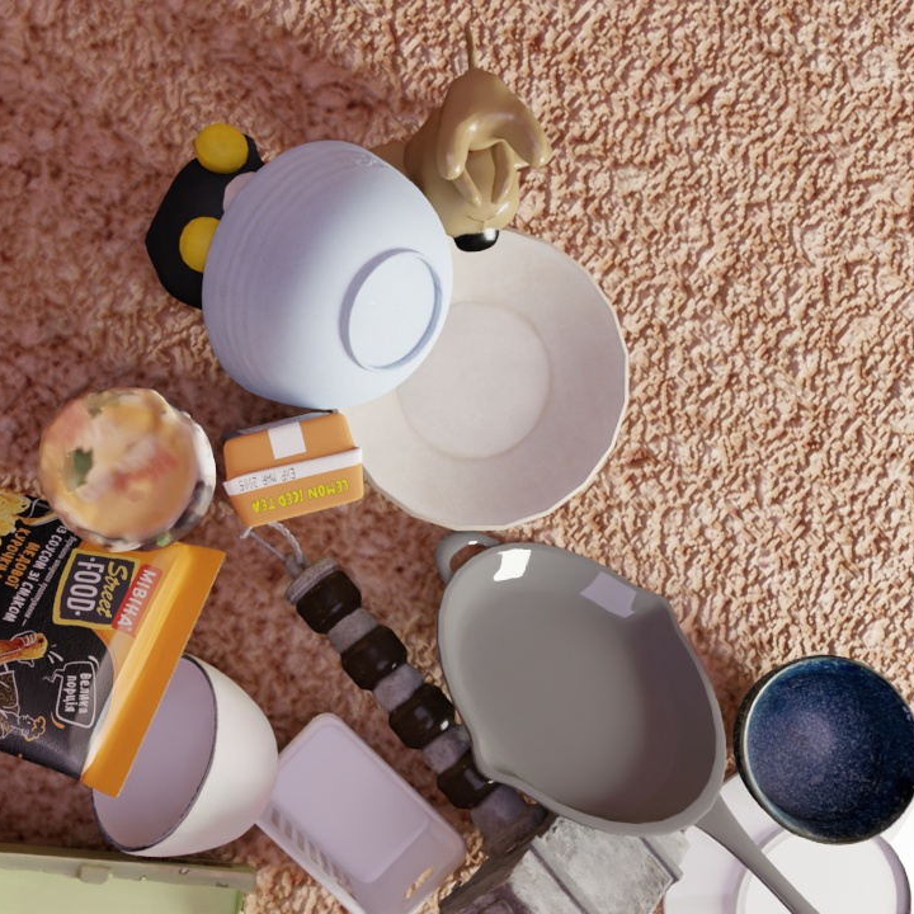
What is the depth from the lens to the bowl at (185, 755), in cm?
68.9
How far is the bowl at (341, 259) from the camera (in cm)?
63.1
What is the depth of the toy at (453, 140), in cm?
68.0
